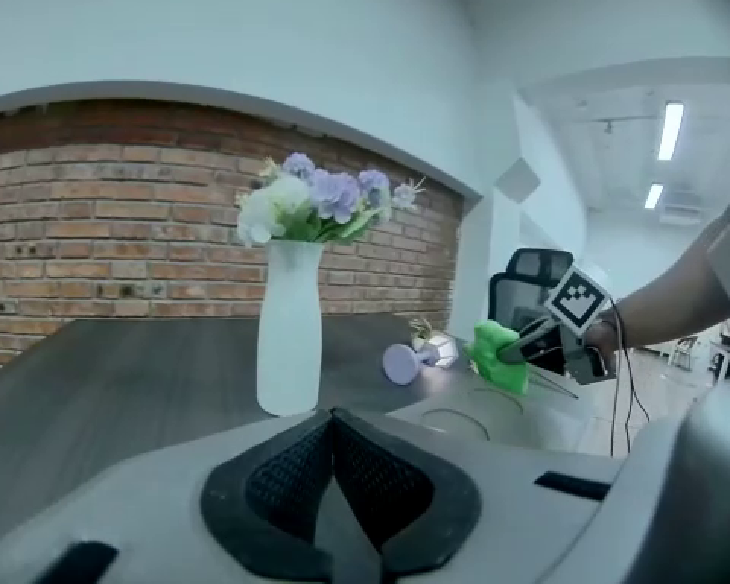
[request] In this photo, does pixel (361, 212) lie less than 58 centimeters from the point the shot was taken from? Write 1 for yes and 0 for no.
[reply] 1
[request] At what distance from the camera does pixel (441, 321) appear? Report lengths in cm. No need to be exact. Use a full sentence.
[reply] The z-distance from the camera to pixel (441, 321) is 133 centimeters.
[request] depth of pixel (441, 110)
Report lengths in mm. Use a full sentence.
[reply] The depth of pixel (441, 110) is 911 millimeters.
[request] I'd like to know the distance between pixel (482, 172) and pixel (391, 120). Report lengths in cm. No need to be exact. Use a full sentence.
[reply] Pixel (391, 120) lies at a distance from pixel (482, 172) of about 68 centimeters.
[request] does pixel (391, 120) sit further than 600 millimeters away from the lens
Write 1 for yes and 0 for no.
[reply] 1
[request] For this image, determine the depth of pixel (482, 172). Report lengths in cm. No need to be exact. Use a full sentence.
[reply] Pixel (482, 172) lies at roughly 116 centimeters from the camera.
